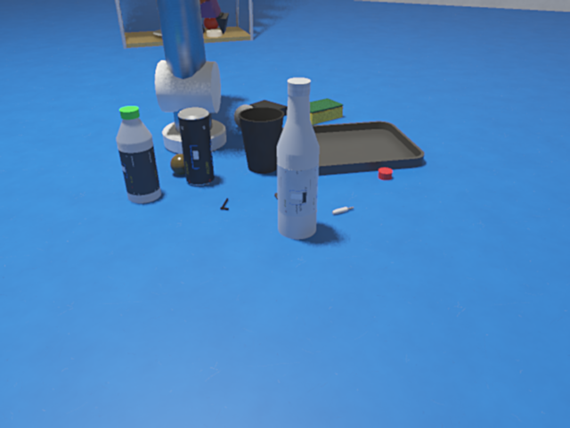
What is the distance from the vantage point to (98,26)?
2389mm

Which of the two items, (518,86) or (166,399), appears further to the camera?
(518,86)

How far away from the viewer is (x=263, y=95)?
1333 millimetres

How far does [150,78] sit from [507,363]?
134.8 centimetres

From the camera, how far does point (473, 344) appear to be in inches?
20.39

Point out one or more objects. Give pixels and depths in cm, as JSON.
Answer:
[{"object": "can", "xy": [196, 146], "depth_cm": 80.5}, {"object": "sponge", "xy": [325, 111], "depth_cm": 112.8}, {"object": "bottle", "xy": [297, 166], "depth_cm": 63.7}, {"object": "ball", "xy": [177, 164], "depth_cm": 86.5}]

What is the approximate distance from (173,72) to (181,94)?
0.142ft

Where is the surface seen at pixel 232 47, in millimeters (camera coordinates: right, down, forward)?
(-221, -691, 1917)

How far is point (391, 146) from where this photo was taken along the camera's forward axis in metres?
1.000

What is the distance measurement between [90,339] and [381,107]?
963 mm

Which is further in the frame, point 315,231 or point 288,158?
point 315,231

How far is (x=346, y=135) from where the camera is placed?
3.475 ft

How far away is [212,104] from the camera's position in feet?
3.057

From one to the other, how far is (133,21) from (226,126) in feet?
5.785

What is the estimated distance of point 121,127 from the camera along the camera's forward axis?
742 millimetres

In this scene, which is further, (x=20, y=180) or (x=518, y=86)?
(x=518, y=86)

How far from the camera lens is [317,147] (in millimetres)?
643

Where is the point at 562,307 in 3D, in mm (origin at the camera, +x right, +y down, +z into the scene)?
(343, 115, 570)
